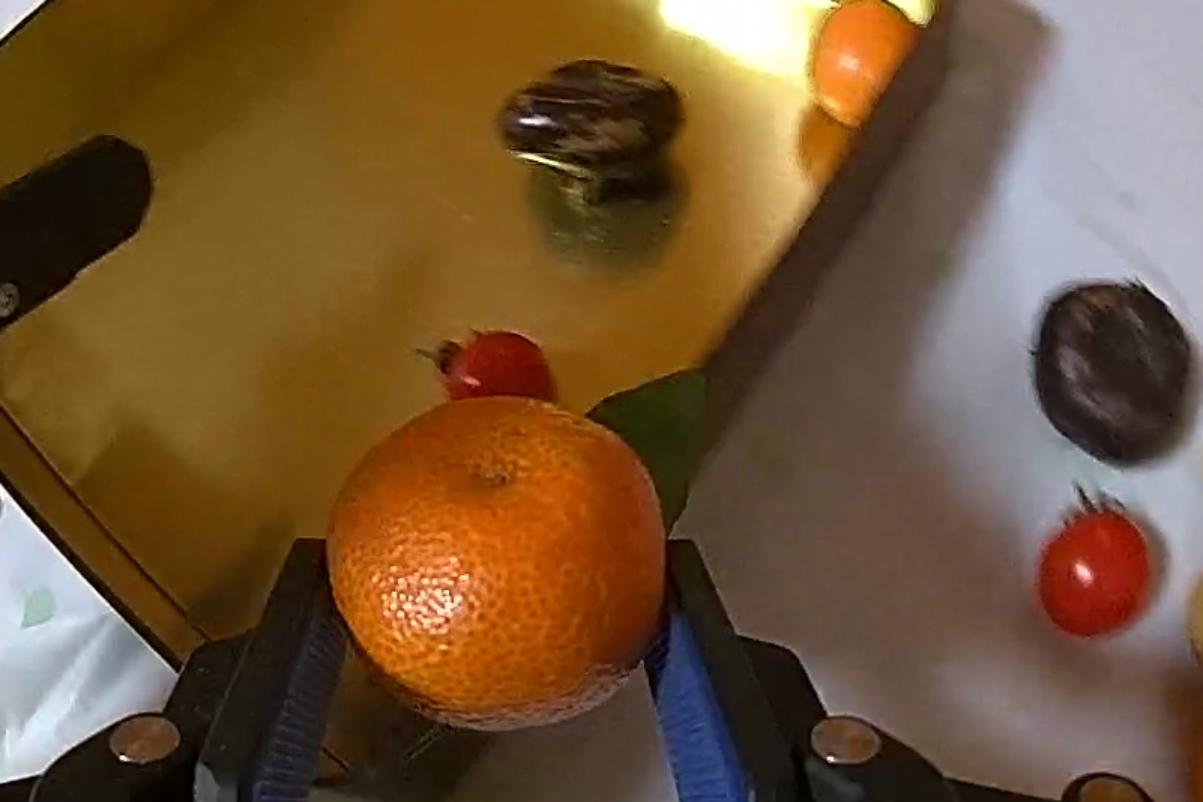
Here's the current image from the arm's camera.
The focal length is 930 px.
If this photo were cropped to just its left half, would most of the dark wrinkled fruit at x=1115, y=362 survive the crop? no
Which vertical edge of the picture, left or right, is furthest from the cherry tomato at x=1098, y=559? left
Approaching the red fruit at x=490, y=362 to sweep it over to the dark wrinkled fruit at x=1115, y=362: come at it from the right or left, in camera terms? left
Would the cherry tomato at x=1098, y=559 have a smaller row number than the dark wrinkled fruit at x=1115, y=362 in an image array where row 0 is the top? no
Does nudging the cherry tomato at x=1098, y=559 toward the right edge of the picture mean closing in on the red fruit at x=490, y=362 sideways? no
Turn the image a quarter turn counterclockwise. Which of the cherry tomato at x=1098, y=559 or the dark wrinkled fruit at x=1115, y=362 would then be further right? the cherry tomato
